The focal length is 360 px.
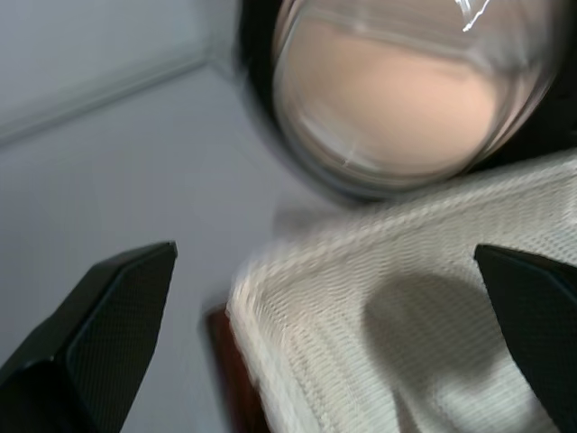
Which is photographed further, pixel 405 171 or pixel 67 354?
pixel 405 171

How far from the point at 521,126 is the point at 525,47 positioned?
0.08 metres

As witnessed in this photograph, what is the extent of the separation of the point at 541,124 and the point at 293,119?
26.0 centimetres

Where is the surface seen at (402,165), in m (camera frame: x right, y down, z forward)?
(0.134, -0.064, 0.412)

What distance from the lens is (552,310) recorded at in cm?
7.7

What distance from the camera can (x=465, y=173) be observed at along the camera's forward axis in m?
0.38

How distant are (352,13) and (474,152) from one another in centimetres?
18.9

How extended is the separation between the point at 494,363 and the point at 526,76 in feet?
0.86

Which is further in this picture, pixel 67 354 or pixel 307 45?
pixel 307 45

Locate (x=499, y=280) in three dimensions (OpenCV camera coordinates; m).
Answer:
(0.058, 0.017, 0.097)

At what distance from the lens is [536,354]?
0.08m

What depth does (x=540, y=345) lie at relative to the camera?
3.23 inches

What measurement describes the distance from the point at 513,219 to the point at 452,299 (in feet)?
0.36

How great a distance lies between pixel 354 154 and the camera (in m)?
0.42

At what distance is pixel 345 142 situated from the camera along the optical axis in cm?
41.8

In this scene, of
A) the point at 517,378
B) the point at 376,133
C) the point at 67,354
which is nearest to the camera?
the point at 67,354

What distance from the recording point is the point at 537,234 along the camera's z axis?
0.37 meters

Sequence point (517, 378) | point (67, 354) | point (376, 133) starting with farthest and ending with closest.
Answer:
point (376, 133)
point (517, 378)
point (67, 354)

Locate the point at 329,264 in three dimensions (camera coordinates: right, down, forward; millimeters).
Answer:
(34, 36, 286)

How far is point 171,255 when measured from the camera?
101 millimetres

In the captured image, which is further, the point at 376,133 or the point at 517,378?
the point at 376,133

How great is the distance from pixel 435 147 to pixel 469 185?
0.259 ft

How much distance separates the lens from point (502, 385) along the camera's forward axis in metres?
0.26
